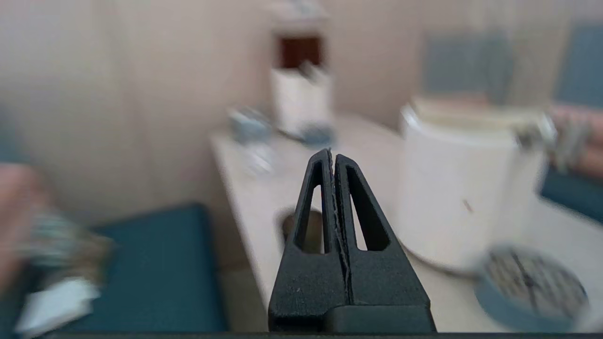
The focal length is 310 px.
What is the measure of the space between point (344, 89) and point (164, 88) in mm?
793

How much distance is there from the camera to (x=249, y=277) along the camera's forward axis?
152.6 cm

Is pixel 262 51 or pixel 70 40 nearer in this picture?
pixel 70 40

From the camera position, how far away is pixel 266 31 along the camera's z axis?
4.172 feet

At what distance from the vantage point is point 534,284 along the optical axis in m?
0.427

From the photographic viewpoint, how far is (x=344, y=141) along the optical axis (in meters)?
1.126

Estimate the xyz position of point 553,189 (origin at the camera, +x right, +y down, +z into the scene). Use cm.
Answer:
(107.4, 6.8, 130.1)

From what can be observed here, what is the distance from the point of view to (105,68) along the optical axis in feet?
3.635

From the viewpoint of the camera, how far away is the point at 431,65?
17.20 inches

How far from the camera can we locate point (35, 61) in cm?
102.5

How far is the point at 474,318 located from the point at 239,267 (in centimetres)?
133.6

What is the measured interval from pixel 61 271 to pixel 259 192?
70.8 cm

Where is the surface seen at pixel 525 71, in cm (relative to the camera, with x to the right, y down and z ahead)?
(29.5, -13.5, 40.2)

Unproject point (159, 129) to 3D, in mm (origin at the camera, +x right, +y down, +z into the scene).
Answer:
(-589, -183, 1265)

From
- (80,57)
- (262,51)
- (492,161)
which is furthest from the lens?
(262,51)

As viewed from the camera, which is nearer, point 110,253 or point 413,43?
point 110,253

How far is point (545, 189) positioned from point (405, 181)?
1187mm

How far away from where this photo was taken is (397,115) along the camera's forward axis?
1632 mm

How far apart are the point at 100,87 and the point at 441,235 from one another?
1.232 meters

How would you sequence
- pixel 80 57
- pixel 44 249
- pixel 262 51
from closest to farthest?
pixel 44 249, pixel 80 57, pixel 262 51

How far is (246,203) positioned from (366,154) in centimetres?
44.9

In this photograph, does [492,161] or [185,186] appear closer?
[492,161]

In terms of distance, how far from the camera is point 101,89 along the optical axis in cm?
112.7
